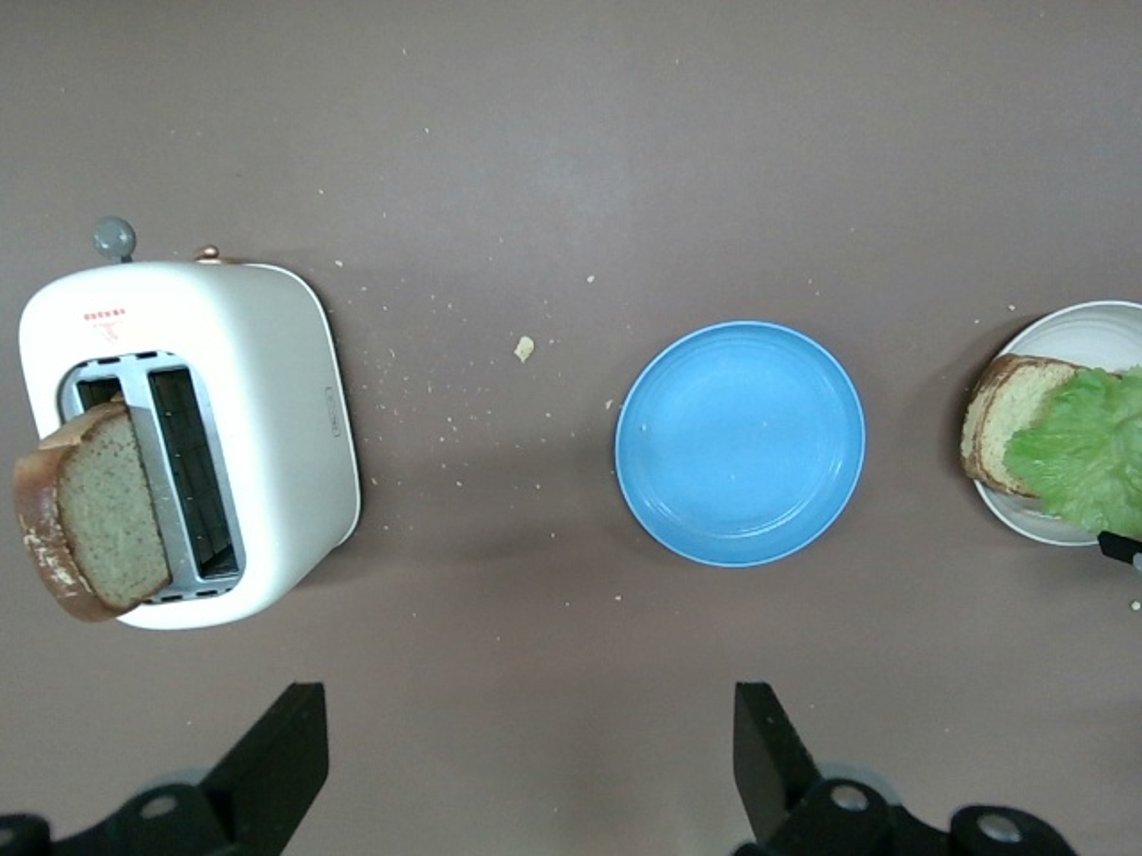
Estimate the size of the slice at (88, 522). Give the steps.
Real span ~ 10.3 cm
Edge pixels: (63, 427), (113, 616)
Apparent span = sqrt((113 - 63)**2 + (616 - 427)**2) = 196 px
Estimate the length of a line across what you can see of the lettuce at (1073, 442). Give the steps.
Real span ~ 10.7 cm
Edge pixels: (1073, 378), (1073, 523)
Apparent span = 523 - 378 = 145 px
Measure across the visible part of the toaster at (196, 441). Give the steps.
Real span ~ 21.5 cm
Edge pixels: (157, 263), (236, 619)
Apparent span = sqrt((236 - 157)**2 + (619 - 263)**2) = 365 px
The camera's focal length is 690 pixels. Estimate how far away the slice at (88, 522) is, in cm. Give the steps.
Depth = focal length * real span / apparent span = 690 * 10.3 / 196 = 36.3 cm
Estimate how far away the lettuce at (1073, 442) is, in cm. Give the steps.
Depth = focal length * real span / apparent span = 690 * 10.7 / 145 = 50.9 cm
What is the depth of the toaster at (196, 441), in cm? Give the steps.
Depth = focal length * real span / apparent span = 690 * 21.5 / 365 = 40.6 cm
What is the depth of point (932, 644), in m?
0.605
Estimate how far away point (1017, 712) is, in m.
0.619
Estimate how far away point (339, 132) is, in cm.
51.9
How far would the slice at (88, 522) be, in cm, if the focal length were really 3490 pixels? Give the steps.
Depth = focal length * real span / apparent span = 3490 * 10.3 / 196 = 183.4 cm
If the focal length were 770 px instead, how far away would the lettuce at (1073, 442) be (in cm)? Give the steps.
Depth = focal length * real span / apparent span = 770 * 10.7 / 145 = 56.8 cm
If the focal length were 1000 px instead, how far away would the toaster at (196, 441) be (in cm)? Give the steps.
Depth = focal length * real span / apparent span = 1000 * 21.5 / 365 = 58.9 cm
